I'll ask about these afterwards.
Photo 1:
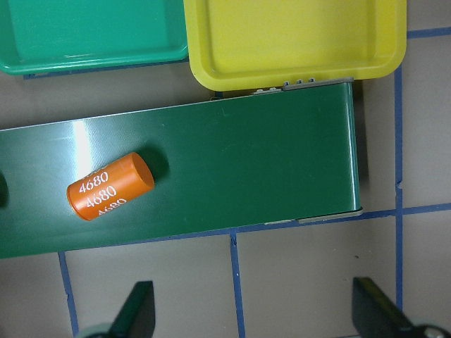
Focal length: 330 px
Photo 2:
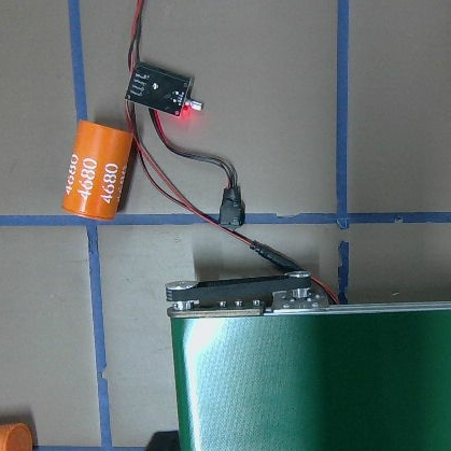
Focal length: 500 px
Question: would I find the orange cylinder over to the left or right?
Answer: Left

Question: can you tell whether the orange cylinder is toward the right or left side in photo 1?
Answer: Left

